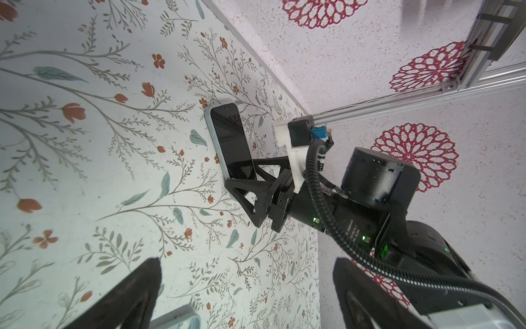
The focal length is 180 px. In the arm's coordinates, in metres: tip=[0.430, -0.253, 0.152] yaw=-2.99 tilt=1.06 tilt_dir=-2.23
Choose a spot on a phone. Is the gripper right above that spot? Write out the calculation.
Phone: at (222, 117)
Going straight down, the gripper lands at: (125, 236)
Error right in the image: about 0.115 m
Error up in the image: about 0.152 m
Image right, in the arm's axes = (cos(yaw), sin(yaw)) = (cos(-2.99), sin(-2.99)) = (-0.989, -0.151)
Image up, in the arm's axes = (-sin(yaw), cos(yaw)) = (0.151, -0.989)
Move = error right * image right + error up * image up = 0.115 * (-0.989, -0.151) + 0.152 * (0.151, -0.989) = (-0.091, -0.168) m
Target = tip + move = (0.430, -0.253) + (-0.091, -0.168) = (0.339, -0.421) m
Distance to move = sqrt((-0.091)^2 + (-0.168)^2) = 0.191 m
Lined up (within 0.02 m)? 0.191 >= 0.02, so no
